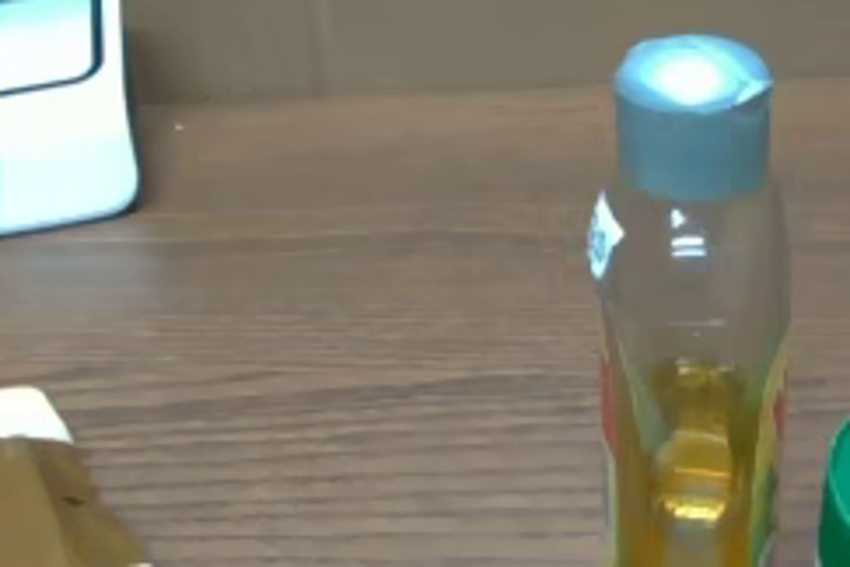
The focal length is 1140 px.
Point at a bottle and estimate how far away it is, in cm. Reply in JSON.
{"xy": [690, 229], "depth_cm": 23.1}
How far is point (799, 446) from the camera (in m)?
0.353
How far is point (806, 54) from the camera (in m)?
0.587
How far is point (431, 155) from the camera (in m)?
0.570
